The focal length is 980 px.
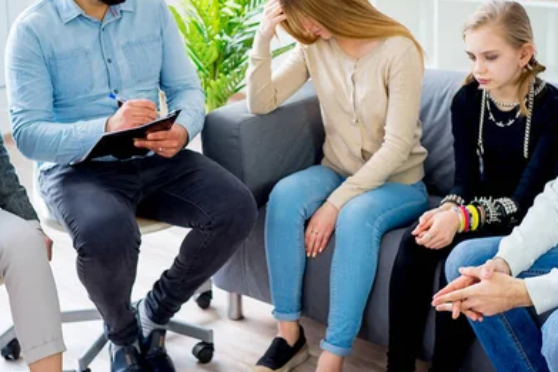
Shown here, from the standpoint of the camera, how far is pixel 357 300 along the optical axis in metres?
2.33

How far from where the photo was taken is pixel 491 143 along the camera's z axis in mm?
2325

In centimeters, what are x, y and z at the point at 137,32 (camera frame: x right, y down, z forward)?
(-37, -40, 255)

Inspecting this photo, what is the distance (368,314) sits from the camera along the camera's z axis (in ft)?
7.94

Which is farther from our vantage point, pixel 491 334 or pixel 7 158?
pixel 7 158

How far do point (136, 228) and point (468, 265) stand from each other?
0.78 metres

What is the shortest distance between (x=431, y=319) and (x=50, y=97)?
108 cm

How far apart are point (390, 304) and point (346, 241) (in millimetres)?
184

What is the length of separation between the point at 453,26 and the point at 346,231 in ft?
6.88

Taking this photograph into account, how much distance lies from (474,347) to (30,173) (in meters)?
2.64

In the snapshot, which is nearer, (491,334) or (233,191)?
(491,334)

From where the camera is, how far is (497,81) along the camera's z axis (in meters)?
2.26

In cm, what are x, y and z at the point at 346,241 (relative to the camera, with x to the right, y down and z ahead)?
(16, 13, 233)

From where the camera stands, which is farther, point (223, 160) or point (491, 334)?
point (223, 160)

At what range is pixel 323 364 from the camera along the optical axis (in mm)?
2356

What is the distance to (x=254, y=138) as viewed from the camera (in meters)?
2.60

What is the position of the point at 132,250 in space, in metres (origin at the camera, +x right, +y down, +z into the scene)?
(-0.34, 0.15, 2.29)

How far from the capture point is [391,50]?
8.05ft

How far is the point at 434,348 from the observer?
221 cm

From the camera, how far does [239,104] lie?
8.88 ft

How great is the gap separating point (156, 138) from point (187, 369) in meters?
0.63
